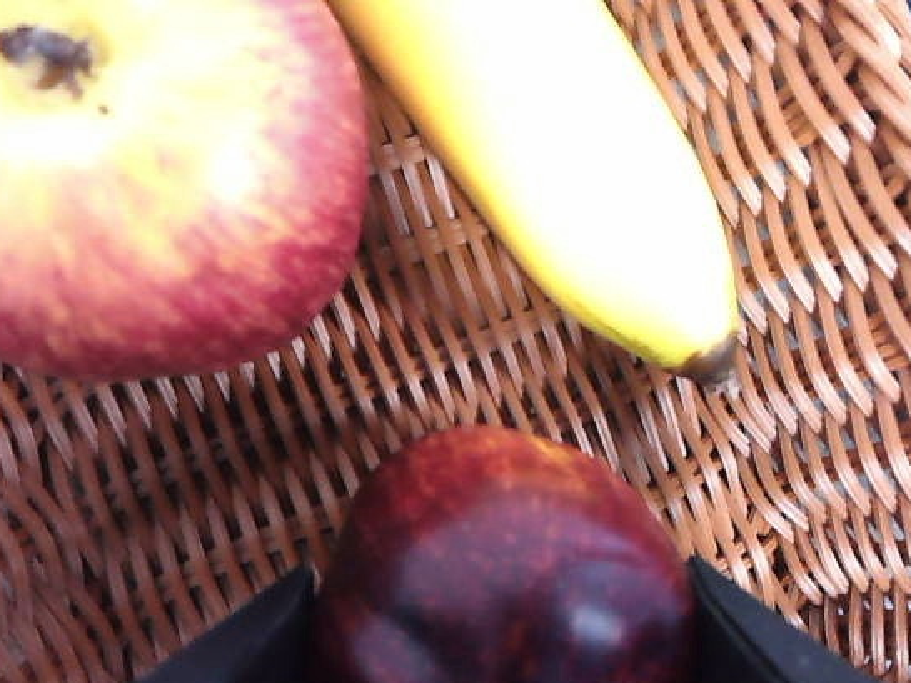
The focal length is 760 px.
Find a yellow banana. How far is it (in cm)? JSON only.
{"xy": [556, 184], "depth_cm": 12.4}
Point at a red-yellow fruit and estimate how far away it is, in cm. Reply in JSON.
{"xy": [139, 166], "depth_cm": 8.8}
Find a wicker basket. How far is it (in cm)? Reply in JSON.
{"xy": [856, 416], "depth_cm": 14.0}
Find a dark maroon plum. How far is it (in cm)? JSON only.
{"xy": [499, 617], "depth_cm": 9.3}
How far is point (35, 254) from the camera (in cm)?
8.8
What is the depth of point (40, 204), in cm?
8.6
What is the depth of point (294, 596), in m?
0.11
